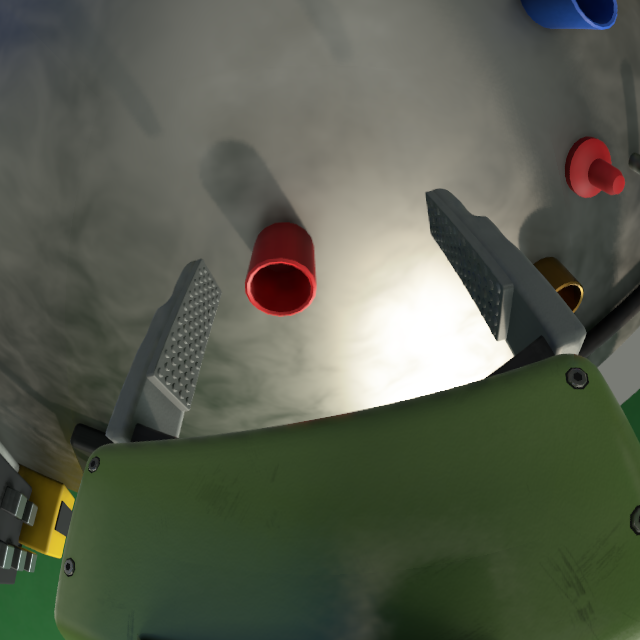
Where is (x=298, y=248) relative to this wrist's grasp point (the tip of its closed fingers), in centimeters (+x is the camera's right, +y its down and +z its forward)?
(-1.0, -0.6, 3.6)

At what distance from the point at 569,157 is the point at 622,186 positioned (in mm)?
44

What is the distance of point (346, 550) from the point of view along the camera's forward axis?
34 millimetres

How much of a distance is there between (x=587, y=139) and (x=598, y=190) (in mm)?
42

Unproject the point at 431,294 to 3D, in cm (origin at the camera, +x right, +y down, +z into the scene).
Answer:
(8.7, -2.0, 24.2)

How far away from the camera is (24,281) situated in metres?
0.21

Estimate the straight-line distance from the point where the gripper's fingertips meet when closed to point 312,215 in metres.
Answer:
0.06

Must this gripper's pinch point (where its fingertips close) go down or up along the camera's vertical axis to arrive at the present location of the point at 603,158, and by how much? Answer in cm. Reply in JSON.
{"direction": "up", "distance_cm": 8.0}

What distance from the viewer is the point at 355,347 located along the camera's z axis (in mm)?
278

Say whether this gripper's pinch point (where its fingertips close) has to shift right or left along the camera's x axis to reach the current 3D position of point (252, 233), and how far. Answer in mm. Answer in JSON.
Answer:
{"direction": "left", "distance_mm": 41}

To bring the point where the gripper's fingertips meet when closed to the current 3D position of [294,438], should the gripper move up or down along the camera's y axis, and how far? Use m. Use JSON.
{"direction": "down", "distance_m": 0.053}

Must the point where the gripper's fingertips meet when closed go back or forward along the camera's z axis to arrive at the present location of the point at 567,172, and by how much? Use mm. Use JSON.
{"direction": "forward", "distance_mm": 24}

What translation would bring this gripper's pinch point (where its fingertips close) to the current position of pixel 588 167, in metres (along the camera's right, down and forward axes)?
(0.189, -0.072, 0.011)

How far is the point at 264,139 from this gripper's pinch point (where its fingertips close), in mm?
76

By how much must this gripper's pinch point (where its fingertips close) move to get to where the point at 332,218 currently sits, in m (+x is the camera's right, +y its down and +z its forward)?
(0.010, -0.030, 0.056)

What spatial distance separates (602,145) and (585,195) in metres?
0.04

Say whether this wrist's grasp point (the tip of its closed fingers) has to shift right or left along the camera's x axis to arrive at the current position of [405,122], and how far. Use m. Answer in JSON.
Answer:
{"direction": "right", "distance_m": 0.051}

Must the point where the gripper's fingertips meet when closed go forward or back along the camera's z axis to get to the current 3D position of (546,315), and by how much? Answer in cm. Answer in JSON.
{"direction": "back", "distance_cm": 8.0}

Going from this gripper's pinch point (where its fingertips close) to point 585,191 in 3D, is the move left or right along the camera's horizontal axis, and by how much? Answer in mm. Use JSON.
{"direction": "right", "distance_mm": 197}

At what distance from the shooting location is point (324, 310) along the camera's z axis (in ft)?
0.81
